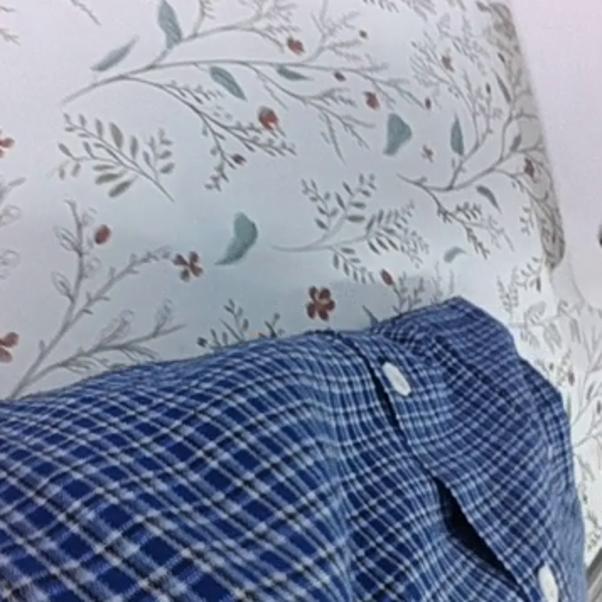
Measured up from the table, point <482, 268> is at 0.0 in.
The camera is 8.2 in above the table.
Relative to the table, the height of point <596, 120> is 2.7 in.
